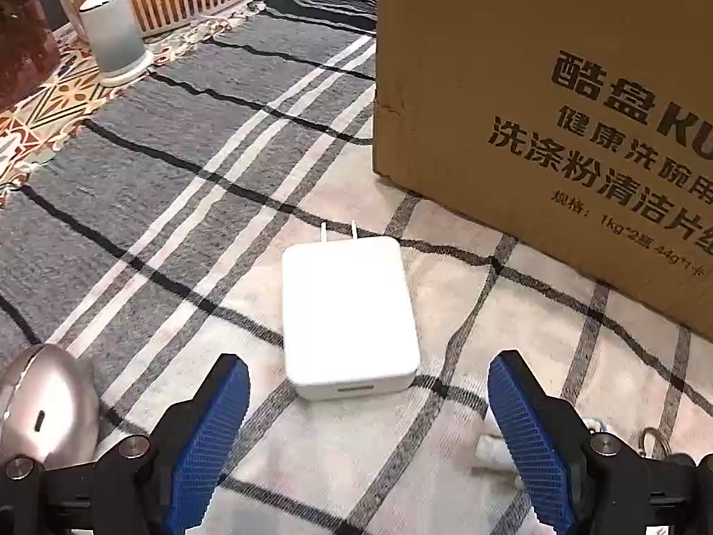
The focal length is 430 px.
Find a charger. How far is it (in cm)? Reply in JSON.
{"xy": [351, 342], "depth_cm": 14.0}
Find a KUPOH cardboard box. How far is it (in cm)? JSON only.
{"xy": [600, 77], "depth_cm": 11.1}
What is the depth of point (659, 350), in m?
0.16
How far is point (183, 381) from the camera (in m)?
0.15
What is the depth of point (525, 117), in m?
0.14
